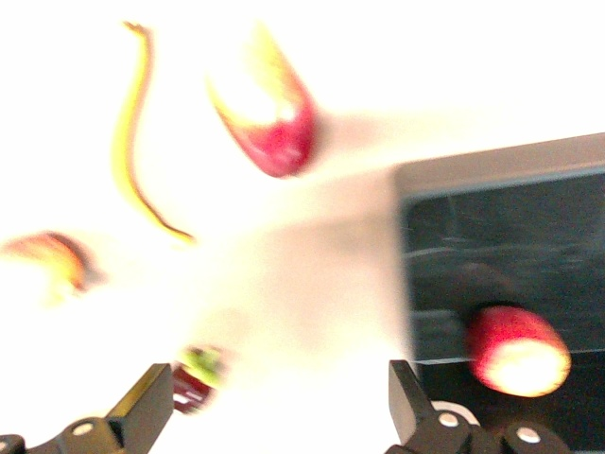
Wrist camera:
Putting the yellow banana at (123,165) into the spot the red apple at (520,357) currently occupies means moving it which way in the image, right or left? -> right
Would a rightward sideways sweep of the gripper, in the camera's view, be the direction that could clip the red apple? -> yes
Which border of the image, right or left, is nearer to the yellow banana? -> left
